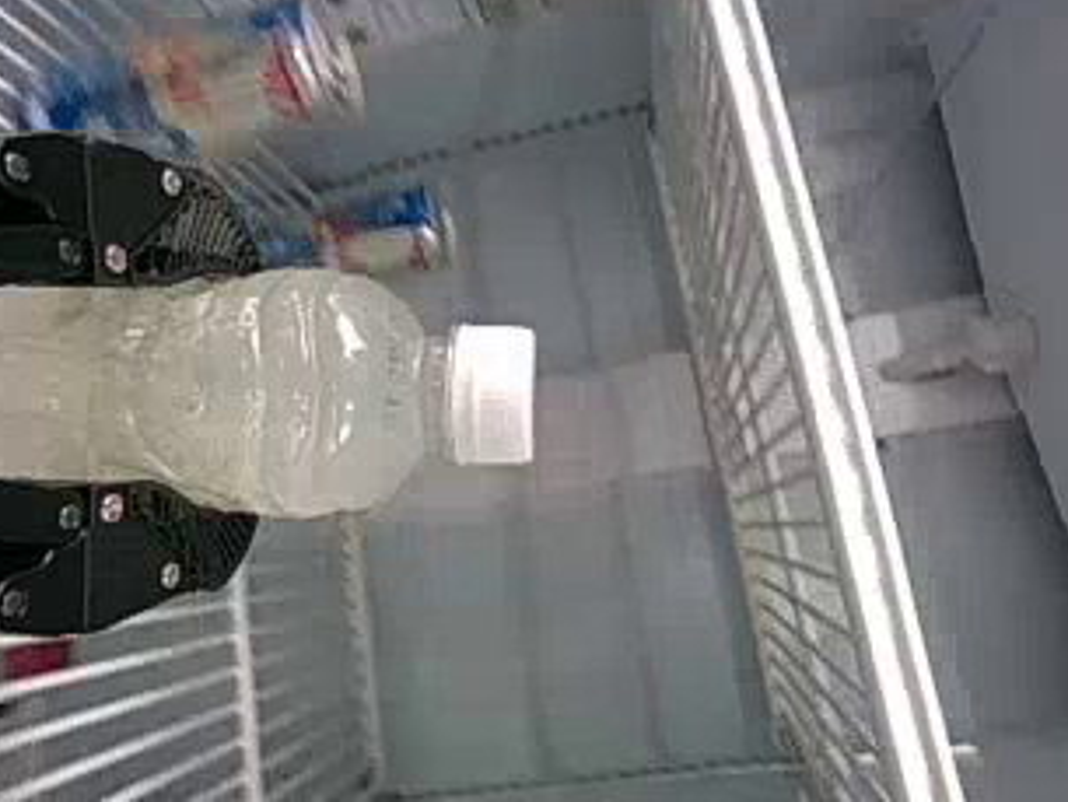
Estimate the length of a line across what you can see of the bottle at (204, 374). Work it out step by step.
Physical size: about 4.2 cm
Endpoints: (204, 285), (204, 502)
Size in pixels = 502 - 285 = 217 px
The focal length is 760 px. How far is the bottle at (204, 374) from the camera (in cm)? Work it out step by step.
Distance = focal length * physical size / size in pixels = 760 * 4.2 / 217 = 14.7 cm
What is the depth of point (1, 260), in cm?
11.7
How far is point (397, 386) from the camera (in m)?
0.153
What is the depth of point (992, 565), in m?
0.490
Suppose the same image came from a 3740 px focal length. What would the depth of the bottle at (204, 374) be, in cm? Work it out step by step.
Distance = focal length * physical size / size in pixels = 3740 * 4.2 / 217 = 72.4 cm
